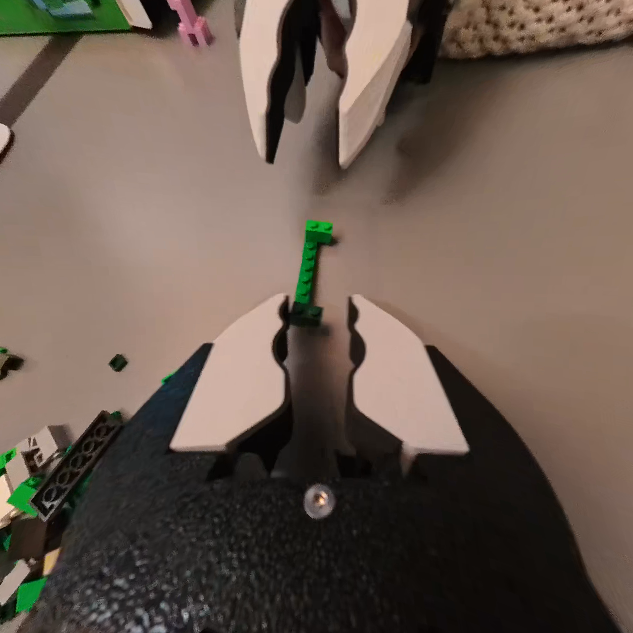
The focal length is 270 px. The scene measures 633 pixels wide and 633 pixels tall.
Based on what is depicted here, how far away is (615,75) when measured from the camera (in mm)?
176

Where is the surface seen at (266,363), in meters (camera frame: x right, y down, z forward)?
(-0.016, 0.015, 0.086)

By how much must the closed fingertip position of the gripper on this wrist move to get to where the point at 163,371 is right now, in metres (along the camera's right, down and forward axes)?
(-0.090, 0.041, 0.012)

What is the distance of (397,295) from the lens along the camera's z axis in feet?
0.493

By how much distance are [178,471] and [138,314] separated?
147 millimetres

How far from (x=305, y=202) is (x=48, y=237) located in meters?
0.204

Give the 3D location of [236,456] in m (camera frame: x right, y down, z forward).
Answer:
(-0.019, 0.033, 0.063)

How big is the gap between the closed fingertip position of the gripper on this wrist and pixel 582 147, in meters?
0.189

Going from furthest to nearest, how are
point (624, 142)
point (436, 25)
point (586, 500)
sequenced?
point (624, 142), point (436, 25), point (586, 500)

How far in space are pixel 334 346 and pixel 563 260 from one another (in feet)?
0.430

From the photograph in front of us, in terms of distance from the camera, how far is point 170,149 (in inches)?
8.72

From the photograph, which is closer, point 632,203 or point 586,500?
point 586,500

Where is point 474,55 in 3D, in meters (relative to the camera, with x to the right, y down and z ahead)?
(0.118, -0.194, 0.197)

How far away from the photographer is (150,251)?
188 millimetres

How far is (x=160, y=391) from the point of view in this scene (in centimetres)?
7.5

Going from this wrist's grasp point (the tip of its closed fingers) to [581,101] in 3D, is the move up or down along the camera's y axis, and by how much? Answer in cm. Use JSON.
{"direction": "up", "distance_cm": 13.2}

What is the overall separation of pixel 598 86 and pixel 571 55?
36 millimetres

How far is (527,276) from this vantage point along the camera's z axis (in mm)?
143

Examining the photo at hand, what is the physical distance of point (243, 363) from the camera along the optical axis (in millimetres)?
86

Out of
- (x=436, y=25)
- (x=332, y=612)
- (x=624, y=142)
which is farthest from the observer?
(x=624, y=142)

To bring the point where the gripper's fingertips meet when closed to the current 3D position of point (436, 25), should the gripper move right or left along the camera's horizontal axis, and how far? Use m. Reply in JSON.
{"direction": "right", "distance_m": 0.060}

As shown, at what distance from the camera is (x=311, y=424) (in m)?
0.134

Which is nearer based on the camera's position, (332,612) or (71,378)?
(332,612)

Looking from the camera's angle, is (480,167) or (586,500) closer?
(586,500)

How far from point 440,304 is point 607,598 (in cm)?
12.7

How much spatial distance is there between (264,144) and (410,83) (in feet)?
0.486

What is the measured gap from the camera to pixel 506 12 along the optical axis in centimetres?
17.5
